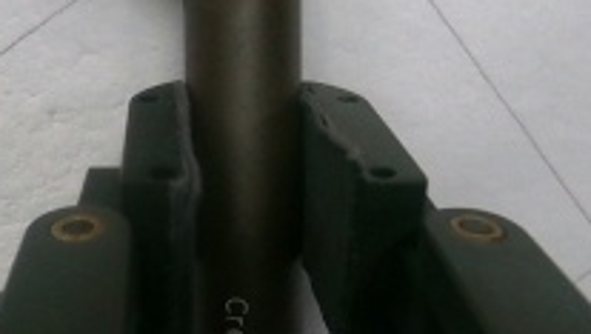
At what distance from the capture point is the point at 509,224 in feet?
0.265

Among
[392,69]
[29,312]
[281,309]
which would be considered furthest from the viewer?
[392,69]

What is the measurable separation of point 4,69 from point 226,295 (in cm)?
5.5

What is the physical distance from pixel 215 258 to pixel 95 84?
3.9 cm

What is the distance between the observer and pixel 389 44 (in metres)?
0.112

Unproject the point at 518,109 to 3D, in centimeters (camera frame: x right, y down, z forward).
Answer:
(3.8, -1.0, 11.6)

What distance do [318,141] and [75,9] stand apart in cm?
5.0

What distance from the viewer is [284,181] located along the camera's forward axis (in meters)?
0.090

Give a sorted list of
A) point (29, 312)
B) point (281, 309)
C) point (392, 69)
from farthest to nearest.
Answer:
point (392, 69), point (281, 309), point (29, 312)

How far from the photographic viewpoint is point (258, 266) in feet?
0.287

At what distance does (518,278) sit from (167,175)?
0.041 m

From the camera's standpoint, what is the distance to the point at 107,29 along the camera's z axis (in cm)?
10.4

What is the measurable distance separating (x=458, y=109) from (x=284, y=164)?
0.128 feet

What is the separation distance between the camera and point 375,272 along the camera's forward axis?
7.9 cm

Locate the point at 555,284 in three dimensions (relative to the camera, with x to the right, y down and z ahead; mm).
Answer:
(27, 13, 71)

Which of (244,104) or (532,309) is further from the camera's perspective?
(244,104)

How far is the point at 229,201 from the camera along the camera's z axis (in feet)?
0.288

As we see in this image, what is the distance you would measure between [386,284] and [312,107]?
27 millimetres

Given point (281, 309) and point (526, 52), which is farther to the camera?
point (526, 52)

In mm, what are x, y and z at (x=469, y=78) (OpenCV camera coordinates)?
(30, -15, 114)

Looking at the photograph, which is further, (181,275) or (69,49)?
(69,49)

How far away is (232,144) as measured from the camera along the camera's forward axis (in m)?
0.088

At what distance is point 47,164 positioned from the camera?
0.332 ft
